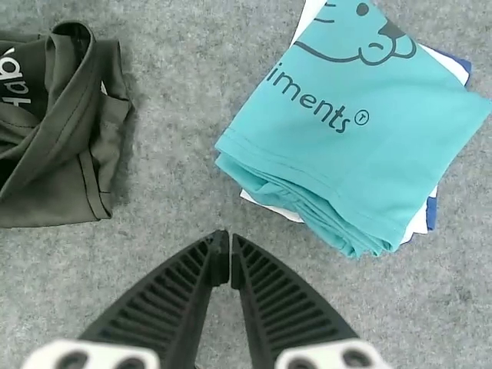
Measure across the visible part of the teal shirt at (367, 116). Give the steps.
Real span: about 16.0 cm
Edge pixels: (302, 222), (414, 41)
Apparent span = sqrt((414 - 302)^2 + (222 - 41)^2) = 213 px
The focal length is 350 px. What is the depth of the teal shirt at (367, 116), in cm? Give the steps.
Depth = focal length * real span / apparent span = 350 * 16.0 / 213 = 26.3 cm
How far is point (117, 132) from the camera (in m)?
0.260
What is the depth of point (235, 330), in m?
0.284
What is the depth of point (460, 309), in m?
0.319
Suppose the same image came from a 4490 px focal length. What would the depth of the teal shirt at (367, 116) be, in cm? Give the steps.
Depth = focal length * real span / apparent span = 4490 * 16.0 / 213 = 337.3 cm
